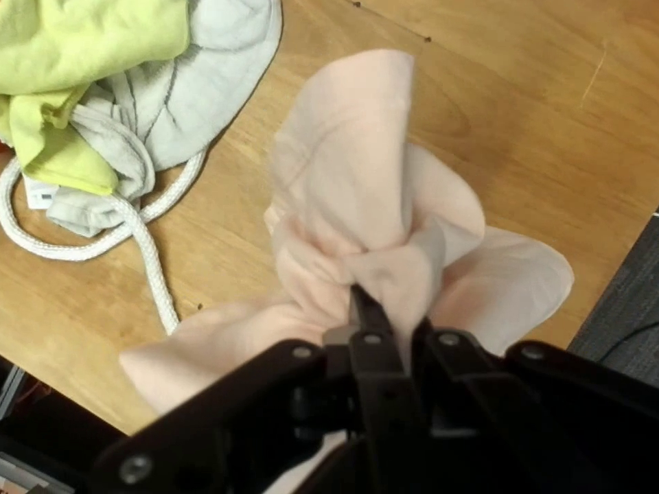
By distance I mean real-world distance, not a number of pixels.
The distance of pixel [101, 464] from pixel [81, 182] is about 14.8 in.
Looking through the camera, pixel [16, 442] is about 37.9 in away.
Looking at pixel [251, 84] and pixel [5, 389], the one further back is pixel [5, 389].
